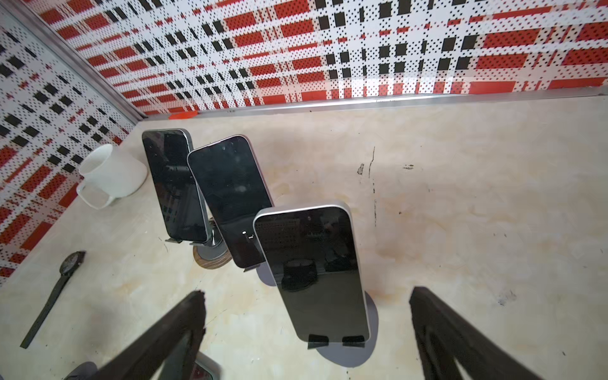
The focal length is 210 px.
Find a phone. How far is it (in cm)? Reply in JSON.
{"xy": [305, 235], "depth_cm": 15.2}
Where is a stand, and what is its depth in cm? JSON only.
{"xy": [351, 355], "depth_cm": 24.5}
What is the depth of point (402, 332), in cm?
24.3
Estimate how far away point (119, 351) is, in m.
0.320
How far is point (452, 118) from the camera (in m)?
0.378
